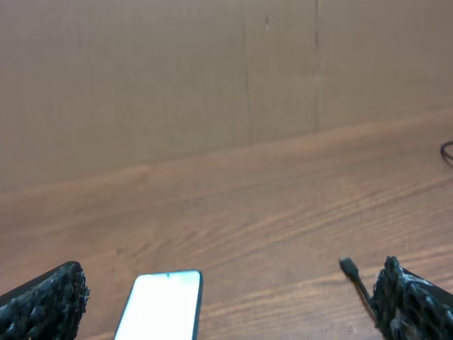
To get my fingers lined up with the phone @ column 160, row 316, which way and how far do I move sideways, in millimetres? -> 71 mm to the left
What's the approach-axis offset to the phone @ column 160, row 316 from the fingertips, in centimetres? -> 12.9 cm
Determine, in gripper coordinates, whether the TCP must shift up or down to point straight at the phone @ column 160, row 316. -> down
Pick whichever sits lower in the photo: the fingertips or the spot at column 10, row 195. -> the fingertips
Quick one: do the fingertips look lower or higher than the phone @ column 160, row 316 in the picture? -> higher
